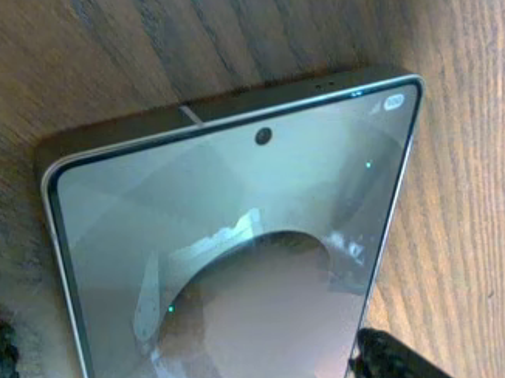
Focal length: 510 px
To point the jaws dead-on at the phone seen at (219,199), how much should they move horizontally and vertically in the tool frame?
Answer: 0.5 cm right / 2.7 cm up.
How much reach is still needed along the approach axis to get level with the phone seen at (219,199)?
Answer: 1.3 cm.
